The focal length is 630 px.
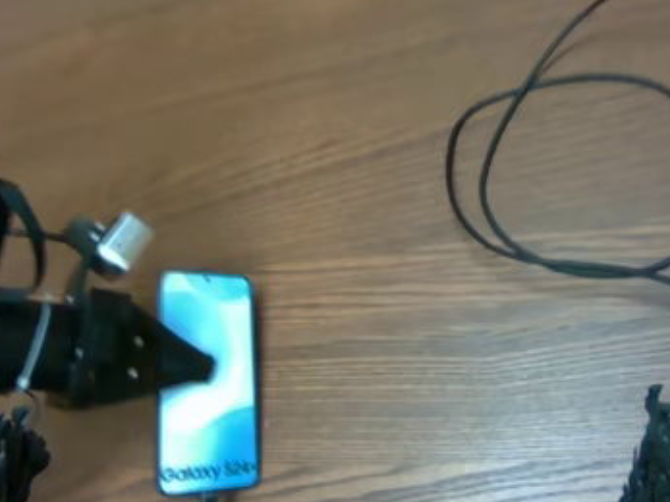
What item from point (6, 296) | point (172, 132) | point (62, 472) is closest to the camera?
point (6, 296)

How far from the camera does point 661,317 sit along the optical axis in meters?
0.423

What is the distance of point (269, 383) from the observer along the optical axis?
1.638 feet

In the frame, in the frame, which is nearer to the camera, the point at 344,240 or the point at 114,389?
the point at 114,389

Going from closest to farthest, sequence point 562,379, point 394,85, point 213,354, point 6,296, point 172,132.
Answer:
point 6,296, point 562,379, point 213,354, point 394,85, point 172,132

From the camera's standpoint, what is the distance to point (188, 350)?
452 mm

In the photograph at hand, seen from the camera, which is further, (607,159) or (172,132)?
(172,132)

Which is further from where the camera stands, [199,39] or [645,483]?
[199,39]

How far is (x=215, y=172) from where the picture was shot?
2.004 ft

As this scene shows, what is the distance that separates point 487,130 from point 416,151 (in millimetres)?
63

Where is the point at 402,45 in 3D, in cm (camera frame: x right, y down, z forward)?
(6.6, -20.0, 59.9)

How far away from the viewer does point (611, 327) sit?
43.1 centimetres

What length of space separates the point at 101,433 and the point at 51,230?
0.237m

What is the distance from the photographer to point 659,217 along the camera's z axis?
45.0 centimetres

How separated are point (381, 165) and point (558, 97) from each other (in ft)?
0.523

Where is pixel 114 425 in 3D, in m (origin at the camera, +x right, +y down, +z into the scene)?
(-0.184, 0.145, 0.530)

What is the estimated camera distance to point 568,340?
0.437m

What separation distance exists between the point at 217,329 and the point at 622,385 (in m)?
0.292

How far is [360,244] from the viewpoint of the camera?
0.525 m

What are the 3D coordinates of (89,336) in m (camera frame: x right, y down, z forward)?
(-0.152, 0.053, 0.390)

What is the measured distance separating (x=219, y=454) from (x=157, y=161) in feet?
1.052

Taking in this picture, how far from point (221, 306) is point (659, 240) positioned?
32.9 cm

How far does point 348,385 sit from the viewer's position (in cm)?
47.8
